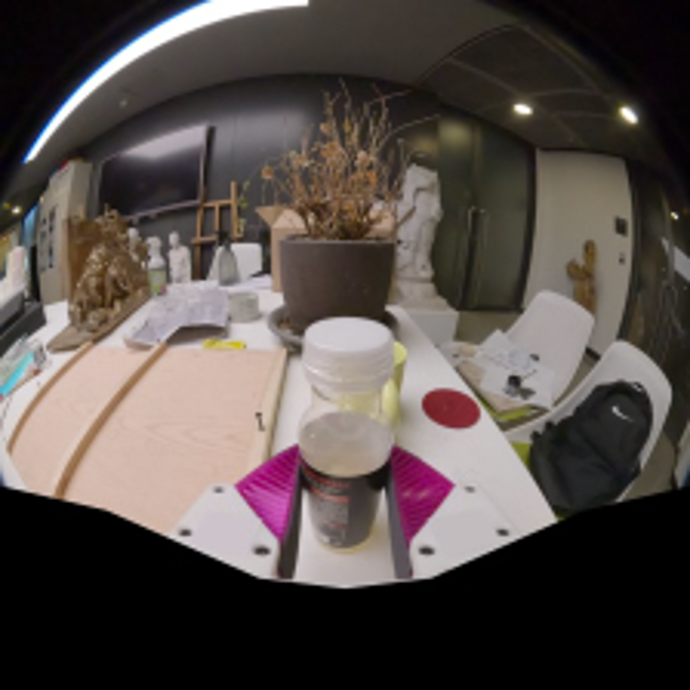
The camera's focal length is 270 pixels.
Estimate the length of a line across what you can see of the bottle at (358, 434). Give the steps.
Actual size ≈ 4.0 cm
Endpoints: (300, 434), (392, 434)
Size in the image = 392 − 300 = 92 px
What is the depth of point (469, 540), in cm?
6.0
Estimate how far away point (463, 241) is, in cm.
281.5
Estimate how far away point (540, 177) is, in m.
2.397
